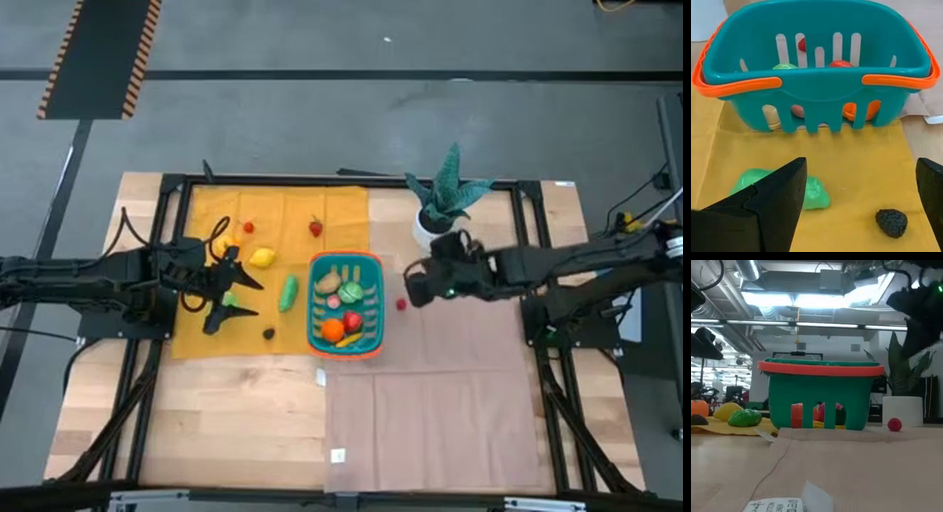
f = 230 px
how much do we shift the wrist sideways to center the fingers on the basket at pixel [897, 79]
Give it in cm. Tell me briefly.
My estimate is 3.5 centimeters right.
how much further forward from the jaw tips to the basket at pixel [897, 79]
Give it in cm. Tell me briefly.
Around 9.6 centimeters forward.
